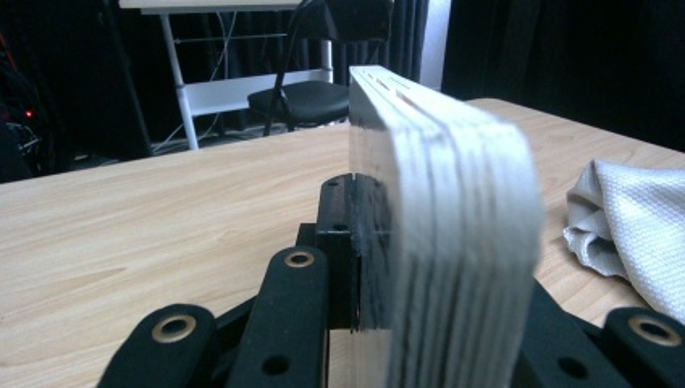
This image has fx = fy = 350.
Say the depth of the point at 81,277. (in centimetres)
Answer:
The depth is 23.1cm.
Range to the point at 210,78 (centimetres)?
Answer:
I'd say 183.3cm.
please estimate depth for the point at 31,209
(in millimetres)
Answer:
The camera is 304mm from the point at 31,209.
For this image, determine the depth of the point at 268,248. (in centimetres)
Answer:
I'd estimate 25.5cm.
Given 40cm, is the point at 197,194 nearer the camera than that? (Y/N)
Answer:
Y
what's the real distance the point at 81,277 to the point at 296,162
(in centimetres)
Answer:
They're about 21.6cm apart.
